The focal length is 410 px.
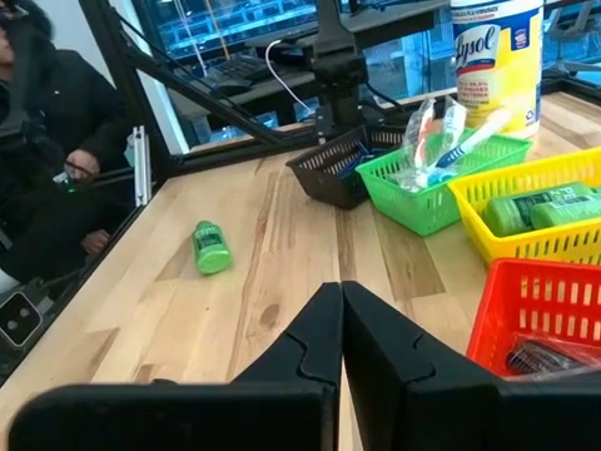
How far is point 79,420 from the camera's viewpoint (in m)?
0.035

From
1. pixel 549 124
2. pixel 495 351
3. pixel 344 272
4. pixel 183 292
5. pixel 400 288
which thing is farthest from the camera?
pixel 549 124

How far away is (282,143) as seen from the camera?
79.3 cm

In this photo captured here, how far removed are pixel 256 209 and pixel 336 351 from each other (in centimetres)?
52.5

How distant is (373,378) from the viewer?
2.85 inches

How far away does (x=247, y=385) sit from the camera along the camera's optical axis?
1.38 inches

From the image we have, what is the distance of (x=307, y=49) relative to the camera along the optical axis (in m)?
1.133

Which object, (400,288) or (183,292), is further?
(183,292)

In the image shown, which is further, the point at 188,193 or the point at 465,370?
the point at 188,193

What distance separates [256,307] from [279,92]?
834 mm

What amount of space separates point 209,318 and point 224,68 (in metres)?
1.135

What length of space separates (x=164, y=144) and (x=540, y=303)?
2.337 ft

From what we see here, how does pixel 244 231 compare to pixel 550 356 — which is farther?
pixel 244 231

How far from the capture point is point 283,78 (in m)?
1.132

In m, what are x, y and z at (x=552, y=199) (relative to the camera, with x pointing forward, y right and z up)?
(0.327, 0.207, 0.021)

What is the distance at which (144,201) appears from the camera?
731mm

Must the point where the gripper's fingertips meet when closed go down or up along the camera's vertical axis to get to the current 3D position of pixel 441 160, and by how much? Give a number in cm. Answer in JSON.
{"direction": "up", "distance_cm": 8.9}

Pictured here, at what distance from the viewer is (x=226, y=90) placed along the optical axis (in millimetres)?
1101

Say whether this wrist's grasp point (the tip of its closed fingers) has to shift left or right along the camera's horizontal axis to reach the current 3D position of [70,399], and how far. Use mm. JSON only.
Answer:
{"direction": "left", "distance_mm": 32}

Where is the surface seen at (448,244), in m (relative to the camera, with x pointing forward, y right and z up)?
(0.395, 0.145, -0.019)

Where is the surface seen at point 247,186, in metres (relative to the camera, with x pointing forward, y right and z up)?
(0.682, -0.089, 0.066)

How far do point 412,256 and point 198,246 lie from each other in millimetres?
240

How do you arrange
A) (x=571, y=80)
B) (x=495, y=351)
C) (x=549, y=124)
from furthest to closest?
(x=571, y=80)
(x=549, y=124)
(x=495, y=351)

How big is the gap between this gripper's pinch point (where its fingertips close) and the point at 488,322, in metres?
0.168

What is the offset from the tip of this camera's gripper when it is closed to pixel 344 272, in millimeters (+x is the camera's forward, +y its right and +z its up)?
(292, 32, -27)

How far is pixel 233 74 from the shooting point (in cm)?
122.9

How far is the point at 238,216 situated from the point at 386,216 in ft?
0.716
